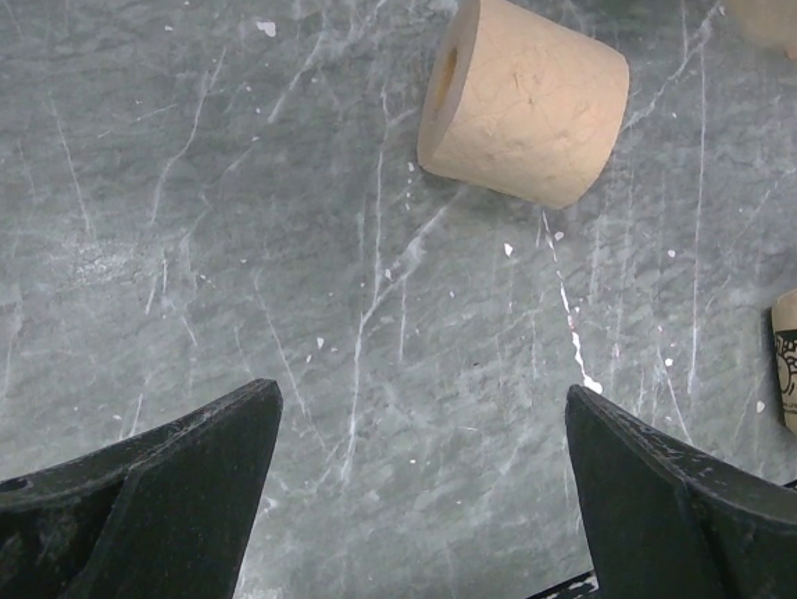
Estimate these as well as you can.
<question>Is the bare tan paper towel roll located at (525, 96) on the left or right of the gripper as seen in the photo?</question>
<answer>Right.</answer>
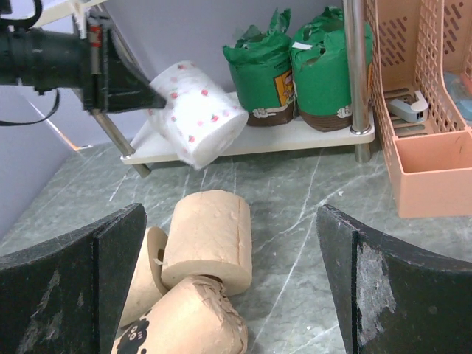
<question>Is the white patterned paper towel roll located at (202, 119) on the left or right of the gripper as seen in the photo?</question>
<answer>Left.</answer>
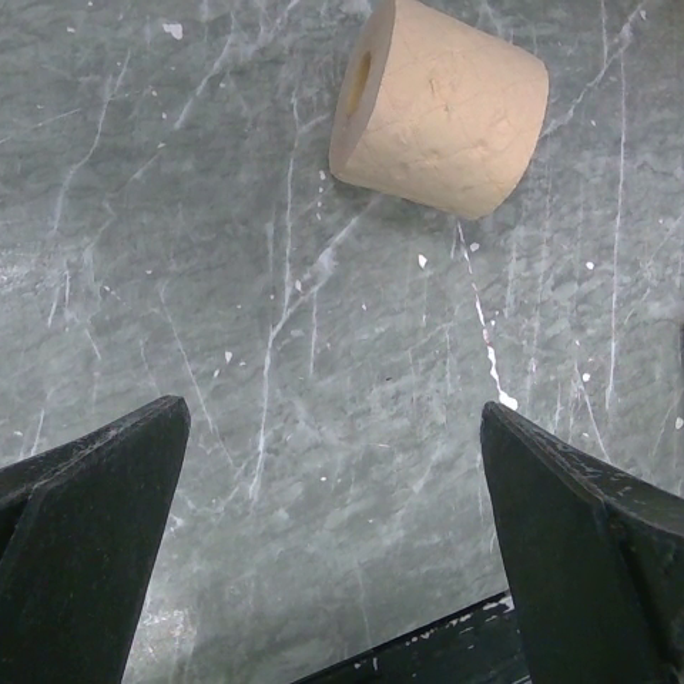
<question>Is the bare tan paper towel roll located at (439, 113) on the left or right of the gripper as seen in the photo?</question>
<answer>Right.</answer>
